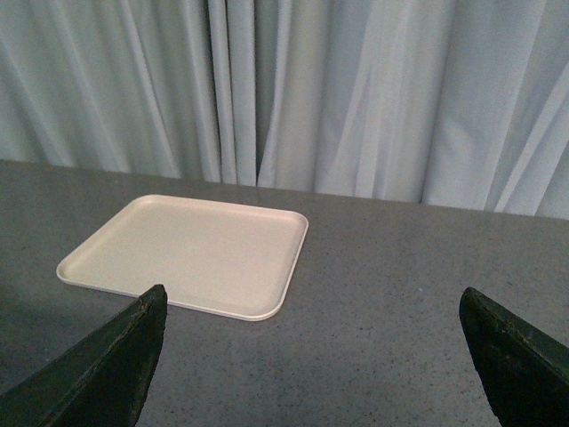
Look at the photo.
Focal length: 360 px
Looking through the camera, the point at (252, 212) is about 59.1 cm away.
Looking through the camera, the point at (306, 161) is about 64.6 cm away.
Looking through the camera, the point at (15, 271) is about 47.2 cm away.
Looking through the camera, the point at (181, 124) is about 66.9 cm away.
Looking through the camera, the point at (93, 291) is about 44.2 cm away.
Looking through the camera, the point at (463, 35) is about 45.7 cm away.
